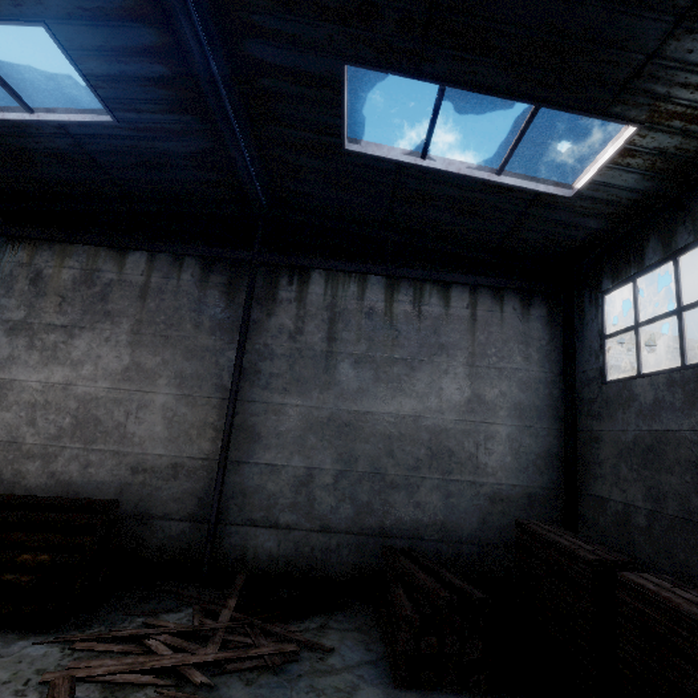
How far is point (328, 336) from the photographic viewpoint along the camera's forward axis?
10305 mm

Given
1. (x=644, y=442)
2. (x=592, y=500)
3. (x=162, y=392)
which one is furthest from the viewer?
(x=162, y=392)

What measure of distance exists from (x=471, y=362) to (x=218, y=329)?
6148 mm

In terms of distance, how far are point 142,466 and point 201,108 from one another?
7.43 m

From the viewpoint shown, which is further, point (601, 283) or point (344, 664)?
point (601, 283)

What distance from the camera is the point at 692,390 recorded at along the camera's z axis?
638cm

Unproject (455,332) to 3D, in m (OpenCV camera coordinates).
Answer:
(2.66, -0.42, 10.32)

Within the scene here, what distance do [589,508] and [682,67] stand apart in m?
8.07

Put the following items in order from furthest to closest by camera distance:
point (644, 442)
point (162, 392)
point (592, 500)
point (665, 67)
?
point (162, 392) > point (592, 500) > point (644, 442) > point (665, 67)

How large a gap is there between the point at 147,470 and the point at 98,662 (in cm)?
414

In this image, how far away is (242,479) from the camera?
969 cm

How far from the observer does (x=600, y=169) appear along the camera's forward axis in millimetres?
6802

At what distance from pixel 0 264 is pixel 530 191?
12126 millimetres

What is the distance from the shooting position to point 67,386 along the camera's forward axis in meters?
10.1

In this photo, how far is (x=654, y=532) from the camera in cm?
695

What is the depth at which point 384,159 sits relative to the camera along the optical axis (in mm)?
7949

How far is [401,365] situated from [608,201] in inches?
214

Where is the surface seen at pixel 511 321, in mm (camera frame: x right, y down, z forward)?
(4090, -686, 10373)

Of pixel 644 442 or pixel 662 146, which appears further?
pixel 644 442

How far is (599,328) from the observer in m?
9.10

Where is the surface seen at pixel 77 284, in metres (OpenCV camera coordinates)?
(-6.45, -1.55, 10.55)

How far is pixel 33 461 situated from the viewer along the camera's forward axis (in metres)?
9.79

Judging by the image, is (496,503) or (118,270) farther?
(118,270)
